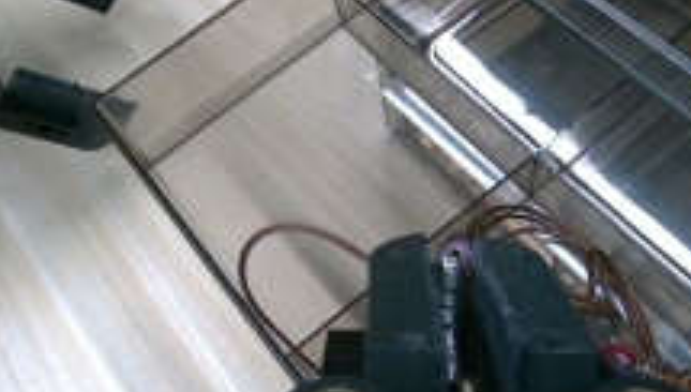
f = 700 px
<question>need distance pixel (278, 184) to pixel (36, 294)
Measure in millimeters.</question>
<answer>92 mm</answer>
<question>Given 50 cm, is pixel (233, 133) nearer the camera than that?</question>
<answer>yes</answer>
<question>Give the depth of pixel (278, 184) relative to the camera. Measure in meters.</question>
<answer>0.258 m</answer>
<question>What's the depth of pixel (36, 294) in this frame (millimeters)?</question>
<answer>248 mm</answer>
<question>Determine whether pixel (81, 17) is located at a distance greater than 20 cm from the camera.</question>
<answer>yes</answer>
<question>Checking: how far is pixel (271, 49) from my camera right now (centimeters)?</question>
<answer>18.6 cm</answer>
